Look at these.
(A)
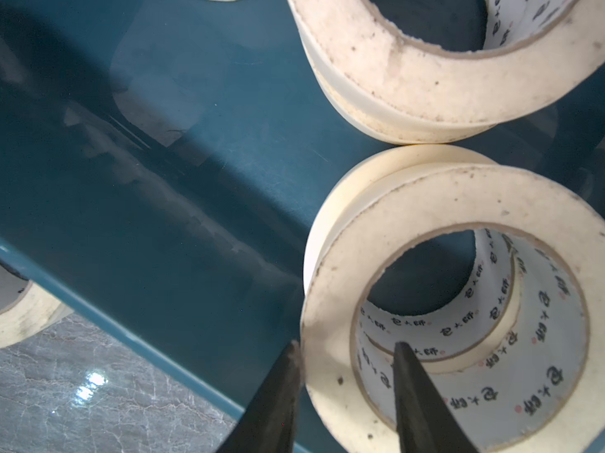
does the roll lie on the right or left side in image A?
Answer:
right
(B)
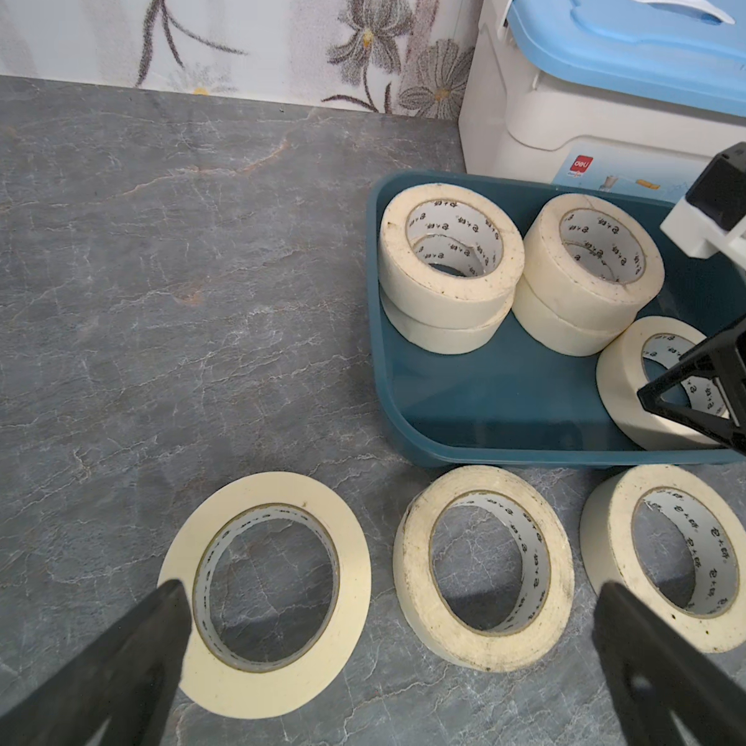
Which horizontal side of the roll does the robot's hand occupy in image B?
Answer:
right
